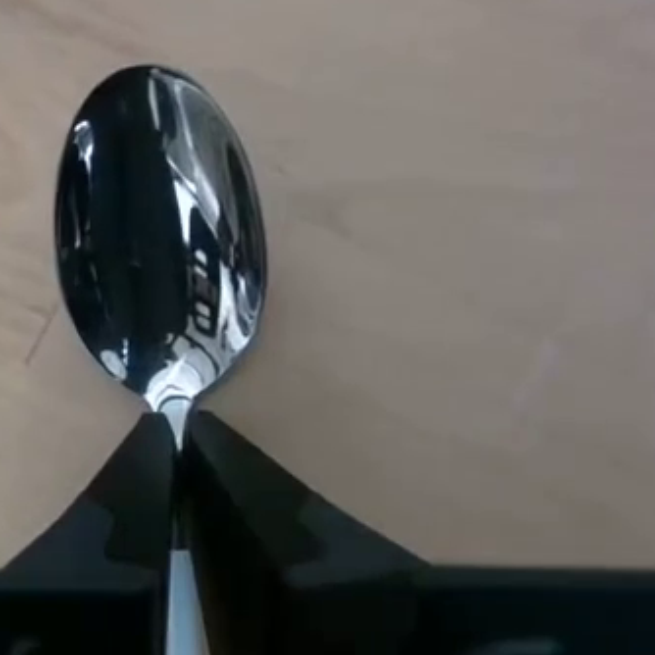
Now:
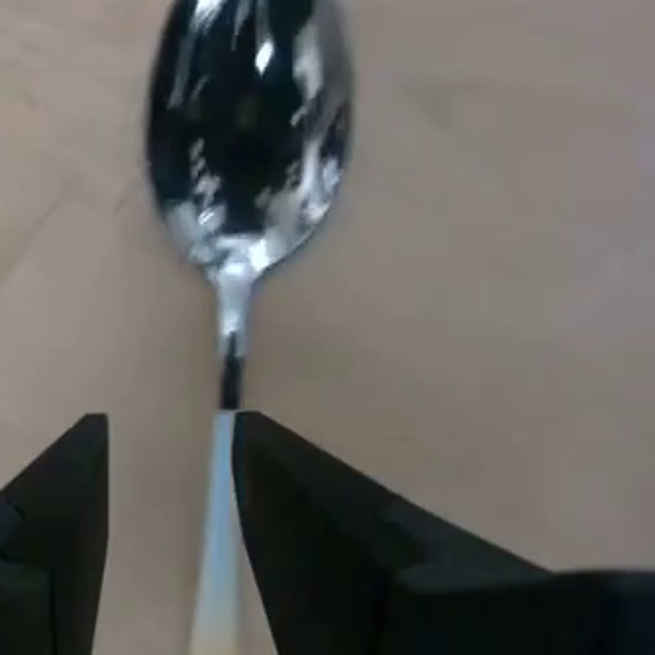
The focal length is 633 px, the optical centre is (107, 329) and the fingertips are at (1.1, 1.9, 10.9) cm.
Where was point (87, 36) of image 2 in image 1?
out of view
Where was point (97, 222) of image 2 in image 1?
[11, 374]
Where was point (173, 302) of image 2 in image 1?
[104, 443]
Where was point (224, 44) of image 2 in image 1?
[110, 182]
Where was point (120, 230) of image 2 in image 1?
[36, 378]
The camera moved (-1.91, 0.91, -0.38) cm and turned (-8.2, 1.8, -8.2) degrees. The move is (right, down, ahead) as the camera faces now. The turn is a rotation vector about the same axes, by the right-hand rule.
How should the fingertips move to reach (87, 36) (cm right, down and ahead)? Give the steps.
Match in image 1: out of view, so can't triangulate
Depth ≈ 11.5 cm
Right of the camera = (x - centre x) * depth / focal length = (87 - 107) * 11.5 / 633 = -0.4 cm
Down from the camera = (y - centre y) * depth / focal length = (36 - 329) * 11.5 / 633 = -5.3 cm
Offset = (right, down, depth) - fingertips = (-0.4, -5.3, 11.5) - (1.1, 1.9, 10.9) = (-1.5, -7.2, 0.6) cm
Between the fingers? no
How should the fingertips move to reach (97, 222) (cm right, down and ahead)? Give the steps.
Match in image 1: (11, 374)
Lens distortion: small
Corrected for the turn = (11, 374) rotated by (8.2, -1.8, 8.2) degrees = (-9, 268)
Disparity in x = -9 - 97 = -106 px
Pixels from centre = -9 - 107 = -116 px
Depth = (focal length * move right - pixels from centre * move ahead) / disparity = (633 * (-1.91) - (-116) * (-0.38)) / (-106) = (-1209.03 - 44.08) / (-106) = -1253.11 / (-106) = 11.8 cm
Right of the camera = (x - centre x) * depth / focal length = (97 - 107) * 11.8 / 633 = -0.2 cm
Down from the camera = (y - centre y) * depth / focal length = (222 - 329) * 11.8 / 633 = -2.0 cm
Offset = (right, down, depth) - fingertips = (-0.2, -2.0, 11.8) - (1.1, 1.9, 10.9) = (-1.3, -3.9, 0.9) cm
Between the fingers? no
